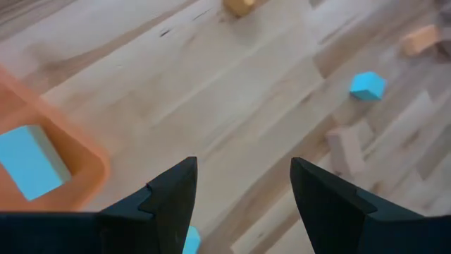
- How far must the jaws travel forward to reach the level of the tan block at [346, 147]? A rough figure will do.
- 19 cm
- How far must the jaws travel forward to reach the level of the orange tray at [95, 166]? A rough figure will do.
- 12 cm
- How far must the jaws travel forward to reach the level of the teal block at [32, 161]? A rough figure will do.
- 8 cm
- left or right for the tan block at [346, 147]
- right
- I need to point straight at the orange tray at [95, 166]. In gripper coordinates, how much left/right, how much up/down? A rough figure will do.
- left 15 cm, down 6 cm
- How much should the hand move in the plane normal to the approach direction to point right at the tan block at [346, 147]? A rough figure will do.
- right 15 cm, down 8 cm
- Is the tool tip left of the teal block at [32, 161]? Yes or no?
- no
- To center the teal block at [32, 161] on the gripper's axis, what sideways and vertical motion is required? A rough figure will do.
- left 18 cm, down 4 cm
